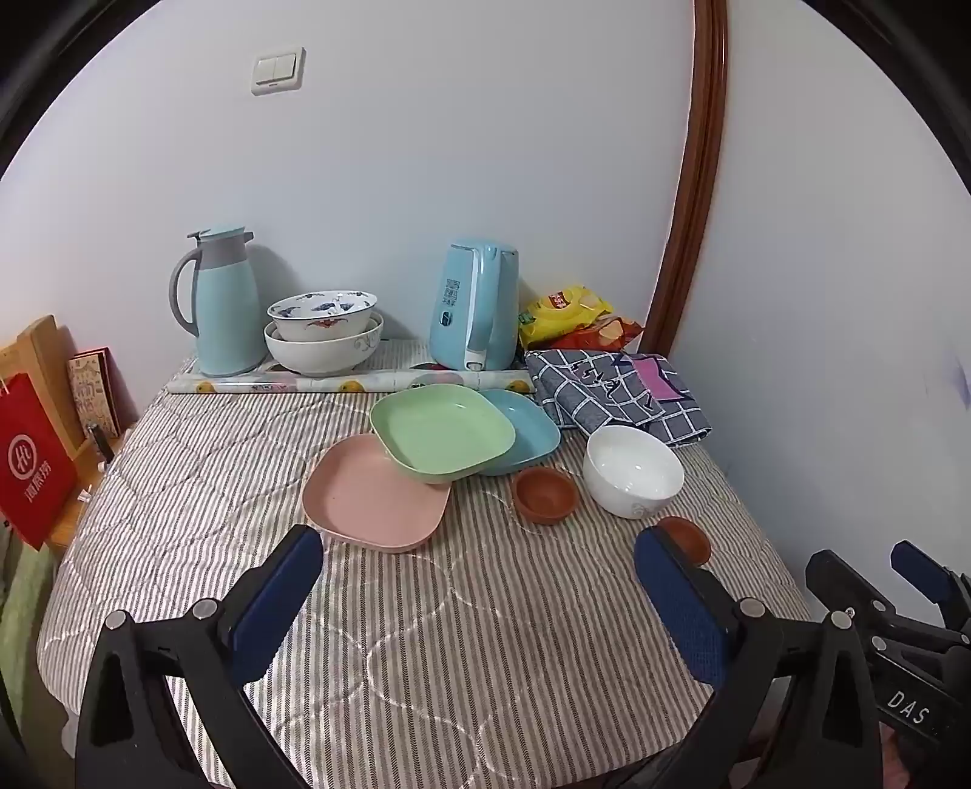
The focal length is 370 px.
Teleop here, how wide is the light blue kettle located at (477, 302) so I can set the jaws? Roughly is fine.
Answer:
0.13 m
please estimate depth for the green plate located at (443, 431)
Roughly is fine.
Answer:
0.43 m
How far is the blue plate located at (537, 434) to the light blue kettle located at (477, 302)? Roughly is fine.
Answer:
0.19 m
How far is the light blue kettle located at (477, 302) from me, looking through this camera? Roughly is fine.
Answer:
0.48 m
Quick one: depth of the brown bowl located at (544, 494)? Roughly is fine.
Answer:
0.40 m
